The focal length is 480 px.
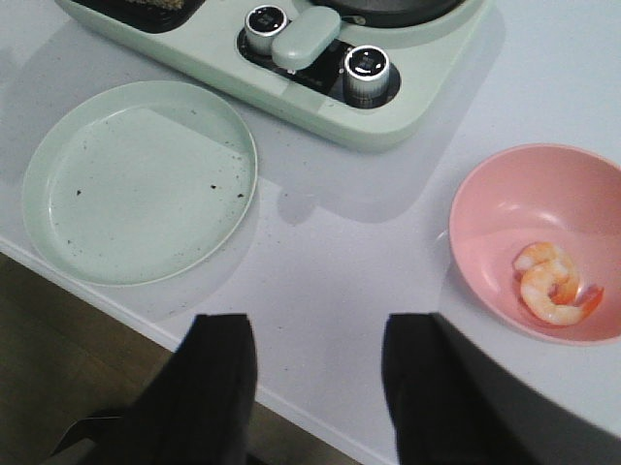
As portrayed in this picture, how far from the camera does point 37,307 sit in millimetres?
1270

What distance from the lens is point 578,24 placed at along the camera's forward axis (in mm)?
449

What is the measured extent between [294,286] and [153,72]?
0.821 feet

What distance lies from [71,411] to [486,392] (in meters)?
1.30

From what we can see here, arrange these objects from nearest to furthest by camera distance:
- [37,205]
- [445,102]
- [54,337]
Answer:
[37,205] < [445,102] < [54,337]

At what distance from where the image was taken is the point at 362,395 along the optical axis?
0.33 meters

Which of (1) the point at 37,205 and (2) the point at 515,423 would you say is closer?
(2) the point at 515,423

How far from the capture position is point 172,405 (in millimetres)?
80

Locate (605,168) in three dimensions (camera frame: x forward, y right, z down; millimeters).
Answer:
(321, 199, -36)

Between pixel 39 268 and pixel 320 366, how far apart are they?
23.5cm

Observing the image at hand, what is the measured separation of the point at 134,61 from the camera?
1.506ft

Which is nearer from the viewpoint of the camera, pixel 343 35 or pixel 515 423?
pixel 515 423

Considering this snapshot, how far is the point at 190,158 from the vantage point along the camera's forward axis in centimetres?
40.4

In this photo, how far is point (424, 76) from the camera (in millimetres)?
360

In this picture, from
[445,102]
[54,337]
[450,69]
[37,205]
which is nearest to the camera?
[450,69]

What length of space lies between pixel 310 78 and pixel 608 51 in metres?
0.28

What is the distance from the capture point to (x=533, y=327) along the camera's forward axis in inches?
12.53

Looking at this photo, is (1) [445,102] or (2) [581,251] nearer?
(2) [581,251]

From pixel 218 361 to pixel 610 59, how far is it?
0.48 meters

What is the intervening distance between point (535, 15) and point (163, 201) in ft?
1.26

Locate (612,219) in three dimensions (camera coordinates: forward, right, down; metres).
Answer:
(0.331, 0.210, -0.001)

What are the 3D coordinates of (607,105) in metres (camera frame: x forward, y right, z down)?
(0.410, 0.256, -0.099)

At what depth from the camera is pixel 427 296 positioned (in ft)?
1.15
